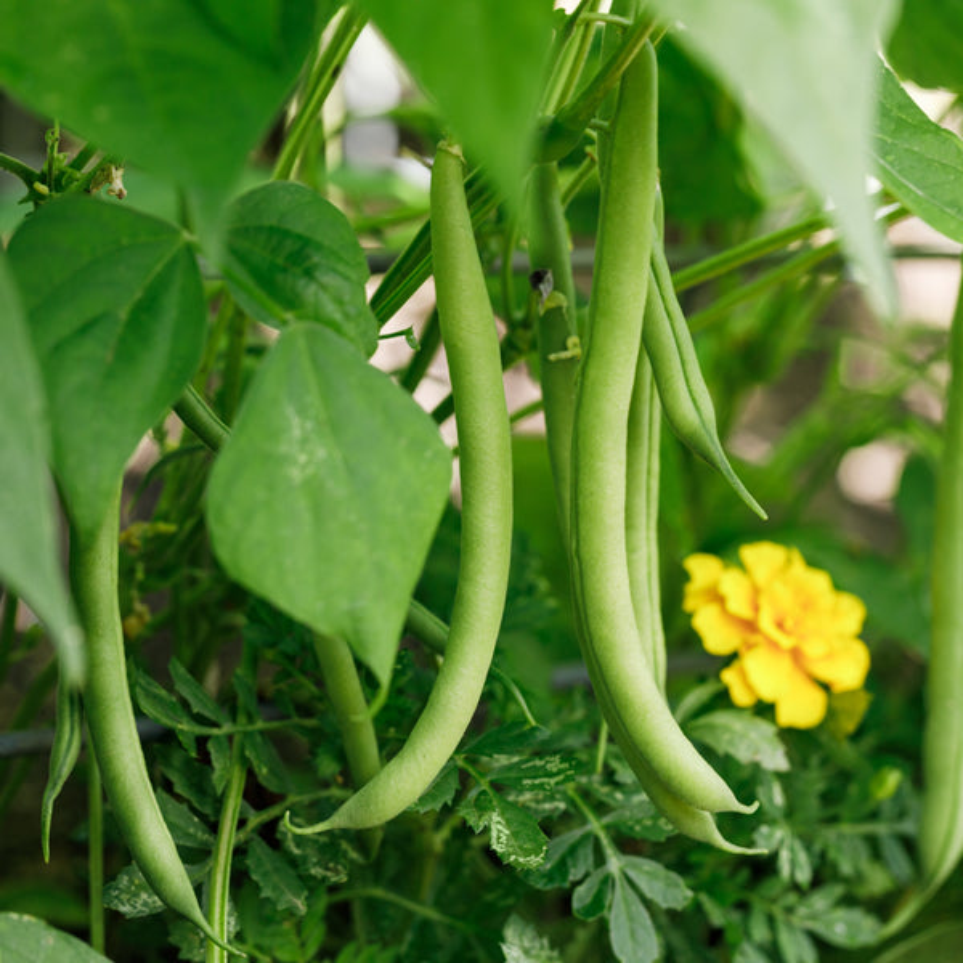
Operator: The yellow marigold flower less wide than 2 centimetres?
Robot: no
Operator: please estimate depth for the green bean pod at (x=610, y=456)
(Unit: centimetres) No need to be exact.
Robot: ~27 centimetres
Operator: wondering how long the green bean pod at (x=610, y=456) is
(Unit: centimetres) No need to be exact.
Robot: ~13 centimetres
